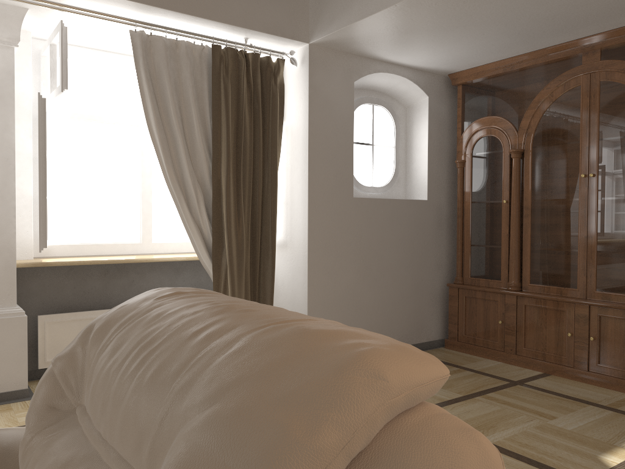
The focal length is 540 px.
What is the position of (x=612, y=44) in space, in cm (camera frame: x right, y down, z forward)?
(192, -121, 347)

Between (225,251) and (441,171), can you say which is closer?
(225,251)

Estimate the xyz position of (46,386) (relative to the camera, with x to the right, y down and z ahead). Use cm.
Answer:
(-60, 34, 122)

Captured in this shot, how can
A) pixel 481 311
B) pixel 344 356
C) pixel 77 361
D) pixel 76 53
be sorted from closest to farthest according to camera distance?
pixel 344 356
pixel 77 361
pixel 76 53
pixel 481 311

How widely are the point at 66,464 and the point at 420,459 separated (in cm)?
65

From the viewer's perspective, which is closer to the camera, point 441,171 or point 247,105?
point 247,105

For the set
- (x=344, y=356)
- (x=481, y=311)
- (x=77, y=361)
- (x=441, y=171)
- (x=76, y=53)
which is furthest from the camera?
(x=441, y=171)

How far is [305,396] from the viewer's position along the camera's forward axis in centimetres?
70

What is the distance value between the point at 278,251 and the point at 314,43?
152 centimetres

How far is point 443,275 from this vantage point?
464cm

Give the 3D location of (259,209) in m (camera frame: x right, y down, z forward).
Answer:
(-0.36, -0.17, 3.69)

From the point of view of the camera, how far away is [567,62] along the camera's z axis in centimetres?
375

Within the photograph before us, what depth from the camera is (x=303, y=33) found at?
3.73 m

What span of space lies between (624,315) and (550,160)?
3.81 ft

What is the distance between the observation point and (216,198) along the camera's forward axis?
11.5ft

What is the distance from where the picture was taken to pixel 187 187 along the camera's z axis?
3.47 meters

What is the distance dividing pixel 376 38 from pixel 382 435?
3339 mm

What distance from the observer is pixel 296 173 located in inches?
154

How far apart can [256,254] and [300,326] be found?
286 cm

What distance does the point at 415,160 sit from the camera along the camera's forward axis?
460 centimetres

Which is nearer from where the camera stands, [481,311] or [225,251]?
[225,251]

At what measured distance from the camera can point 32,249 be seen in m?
3.60

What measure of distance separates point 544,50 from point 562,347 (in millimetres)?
2085
